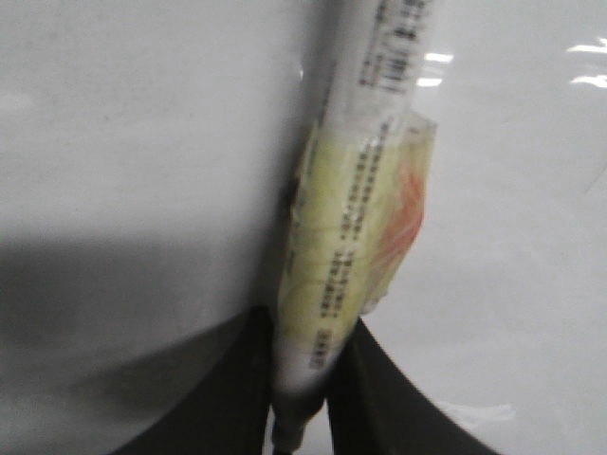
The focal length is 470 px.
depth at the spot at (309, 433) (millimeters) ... 129
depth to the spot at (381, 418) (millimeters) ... 70
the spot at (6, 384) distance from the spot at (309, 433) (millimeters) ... 77
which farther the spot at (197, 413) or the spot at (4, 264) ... spot at (4, 264)
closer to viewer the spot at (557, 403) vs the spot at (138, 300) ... spot at (138, 300)
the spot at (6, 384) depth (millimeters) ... 112
